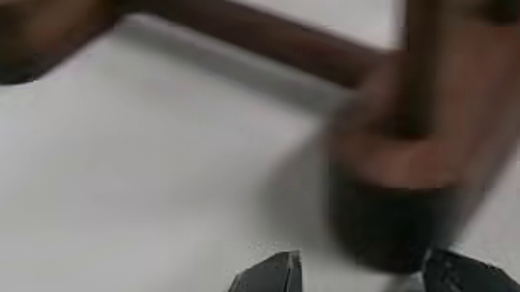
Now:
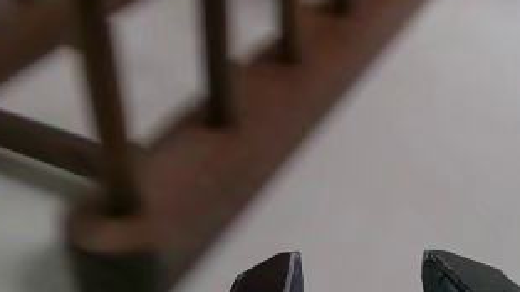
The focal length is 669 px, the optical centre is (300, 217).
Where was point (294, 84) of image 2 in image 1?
out of view
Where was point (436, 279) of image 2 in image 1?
on the gripper
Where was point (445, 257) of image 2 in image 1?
on the gripper
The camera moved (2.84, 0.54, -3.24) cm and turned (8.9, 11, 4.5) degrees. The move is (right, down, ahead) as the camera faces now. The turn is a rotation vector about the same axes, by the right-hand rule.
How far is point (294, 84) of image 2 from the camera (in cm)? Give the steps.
Same point in image 1: out of view, so can't triangulate
Depth by eye ≈ 19.0 cm
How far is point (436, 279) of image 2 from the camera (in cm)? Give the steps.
Same point in image 1: it moves with the camera, so can't triangulate
Depth by eye ≈ 9.1 cm
